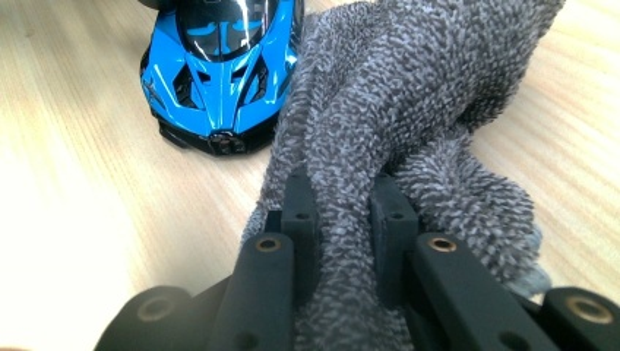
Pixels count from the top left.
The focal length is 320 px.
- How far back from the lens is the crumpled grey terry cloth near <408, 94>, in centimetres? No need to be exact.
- 8 centimetres.
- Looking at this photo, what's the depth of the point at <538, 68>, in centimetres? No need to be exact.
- 13 centimetres.
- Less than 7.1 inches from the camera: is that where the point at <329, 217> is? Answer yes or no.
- Yes.
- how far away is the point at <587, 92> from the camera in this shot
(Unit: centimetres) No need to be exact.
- 13 centimetres.
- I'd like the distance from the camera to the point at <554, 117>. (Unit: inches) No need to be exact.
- 5 inches.
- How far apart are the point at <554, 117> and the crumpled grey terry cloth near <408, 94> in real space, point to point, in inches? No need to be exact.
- 3 inches.
